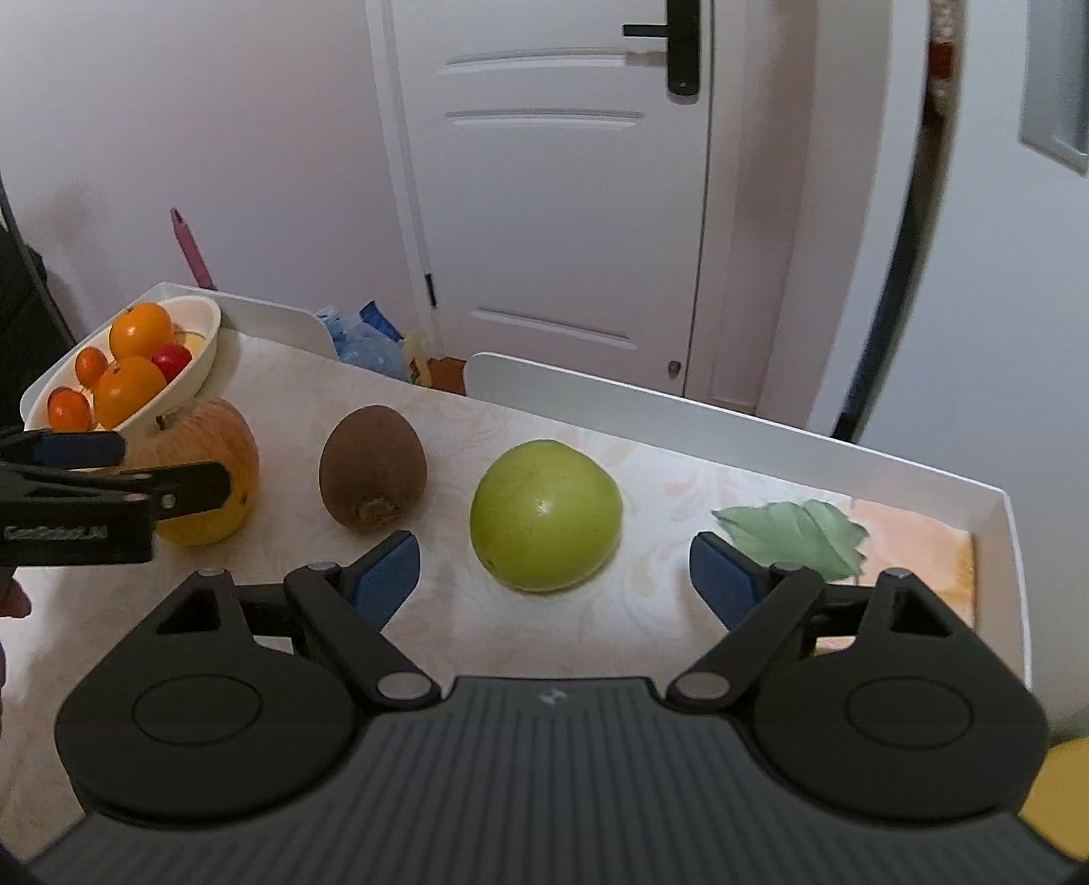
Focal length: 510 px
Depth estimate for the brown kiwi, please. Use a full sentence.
The z-distance from the camera to the brown kiwi is 19.8 centimetres.
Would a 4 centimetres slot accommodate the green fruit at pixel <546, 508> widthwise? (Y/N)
N
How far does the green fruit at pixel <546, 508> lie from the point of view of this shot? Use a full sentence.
Relative to the camera, the green fruit at pixel <546, 508> sits at a depth of 16.5 centimetres.
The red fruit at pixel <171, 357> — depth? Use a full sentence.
The red fruit at pixel <171, 357> sits 29.1 centimetres from the camera.
